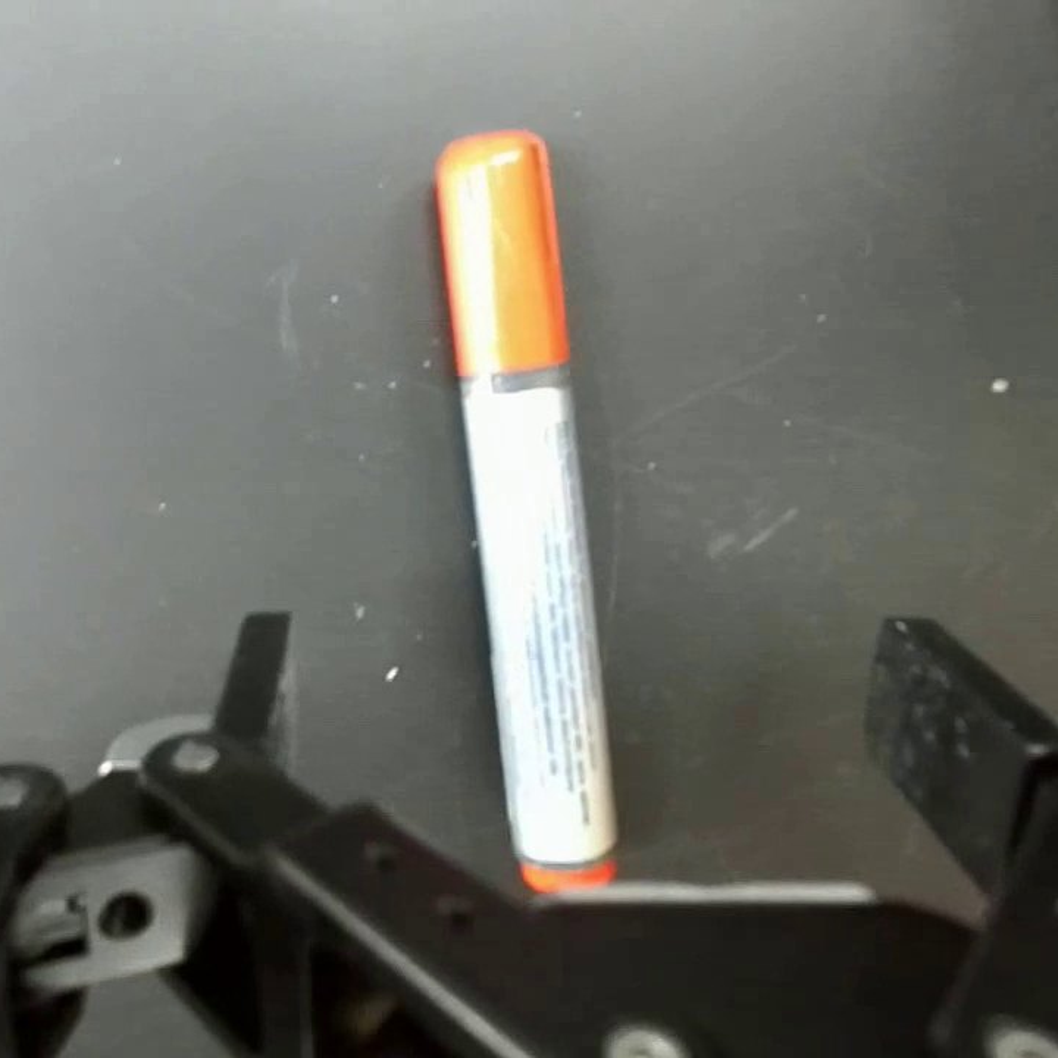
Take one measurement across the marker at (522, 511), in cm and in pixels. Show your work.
True span ≈ 1.8 cm
Edges: (477, 517), (582, 505)
Apparent span = √((582 − 477)² + (517 − 505)²) = 106 px
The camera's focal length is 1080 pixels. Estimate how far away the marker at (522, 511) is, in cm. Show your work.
Depth = focal length × true span / apparent span = 1080 × 1.8 / 106 = 18.3 cm
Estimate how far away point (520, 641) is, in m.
0.189
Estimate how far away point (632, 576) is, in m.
0.200
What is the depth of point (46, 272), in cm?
18.3
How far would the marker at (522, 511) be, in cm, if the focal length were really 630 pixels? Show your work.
Depth = focal length × true span / apparent span = 630 × 1.8 / 106 = 10.7 cm
